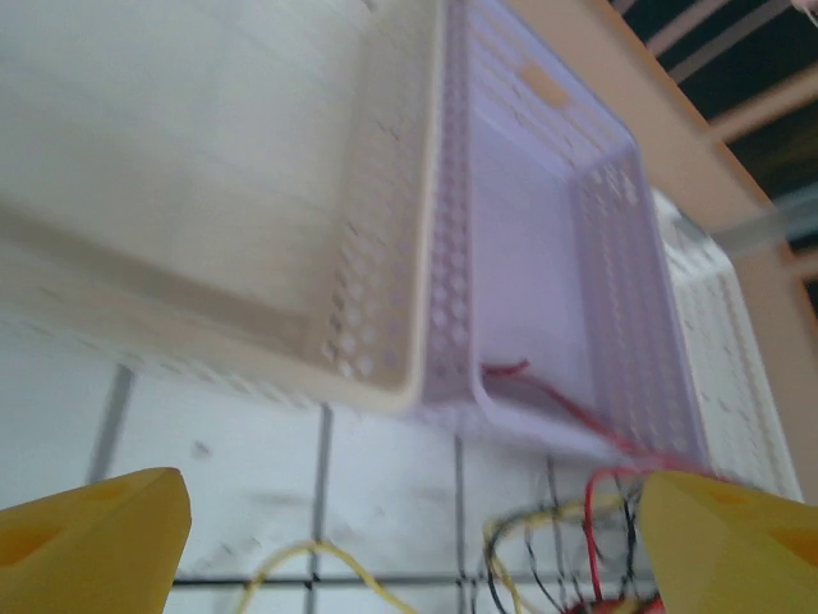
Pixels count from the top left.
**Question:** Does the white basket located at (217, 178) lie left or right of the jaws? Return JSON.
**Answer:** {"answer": "left"}

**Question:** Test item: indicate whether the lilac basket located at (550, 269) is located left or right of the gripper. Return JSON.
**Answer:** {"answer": "right"}

